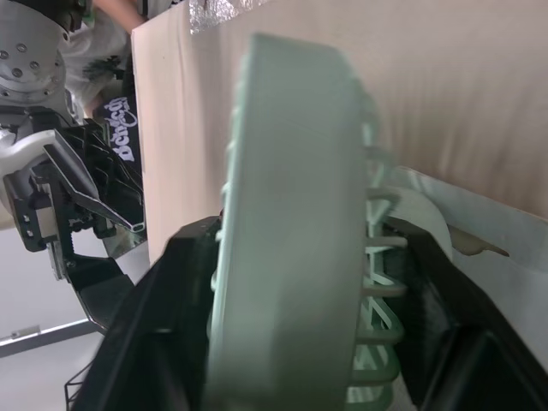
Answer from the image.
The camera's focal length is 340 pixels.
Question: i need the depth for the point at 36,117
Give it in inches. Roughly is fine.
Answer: 7 in

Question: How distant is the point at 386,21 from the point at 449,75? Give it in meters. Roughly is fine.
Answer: 0.04 m

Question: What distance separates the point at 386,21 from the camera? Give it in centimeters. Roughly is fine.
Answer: 15 cm

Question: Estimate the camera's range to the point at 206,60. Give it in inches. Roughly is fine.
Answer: 12 in

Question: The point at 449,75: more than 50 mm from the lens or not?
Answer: Yes

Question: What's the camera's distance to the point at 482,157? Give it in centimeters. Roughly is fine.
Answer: 12 cm

